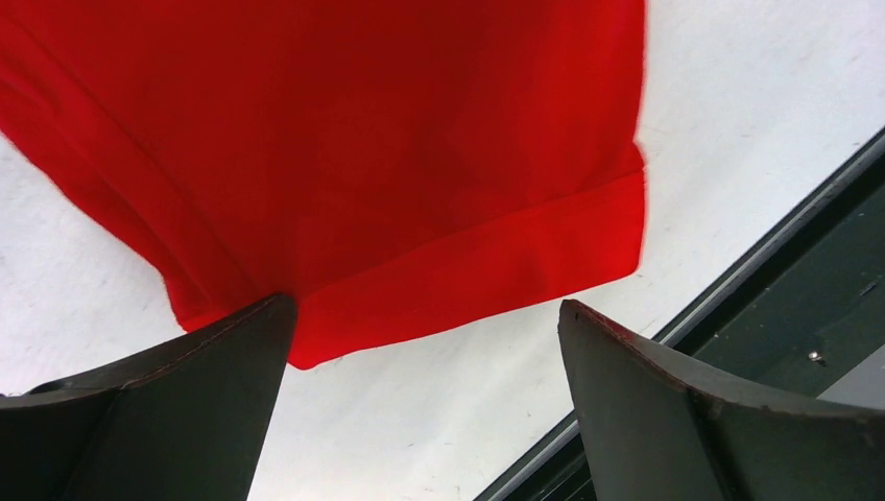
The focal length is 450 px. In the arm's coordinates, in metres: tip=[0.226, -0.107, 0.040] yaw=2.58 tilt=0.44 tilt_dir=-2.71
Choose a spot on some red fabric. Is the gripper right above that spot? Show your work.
Red fabric: at (363, 156)
Going straight down, the gripper lands at: (410, 268)
Offset right in the picture: about -0.013 m
Offset up in the picture: about 0.044 m
Picture right, in the arm's axes = (cos(yaw), sin(yaw)) = (cos(2.58), sin(2.58)) = (-0.846, 0.533)
Picture up, in the arm's axes = (-sin(yaw), cos(yaw)) = (-0.533, -0.846)
Move = offset right * picture right + offset up * picture up = -0.013 * (-0.846, 0.533) + 0.044 * (-0.533, -0.846) = (-0.012, -0.044) m
Target = tip + move = (0.226, -0.107) + (-0.012, -0.044) = (0.214, -0.151) m
Distance to move = sqrt((-0.012)^2 + (-0.044)^2) = 0.046 m
Lined up (within 0.02 m)? 0.046 >= 0.02, so no
